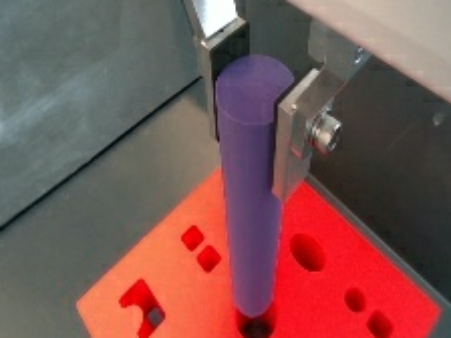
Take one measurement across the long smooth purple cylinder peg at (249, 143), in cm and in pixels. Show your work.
True span ≈ 13.4 cm
Endpoints: (235, 305), (257, 55)
Span in the image = √((257 − 235)² + (305 − 55)²) = 251 px
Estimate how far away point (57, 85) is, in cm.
40.6
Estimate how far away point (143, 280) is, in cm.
29.2
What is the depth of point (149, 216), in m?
0.380
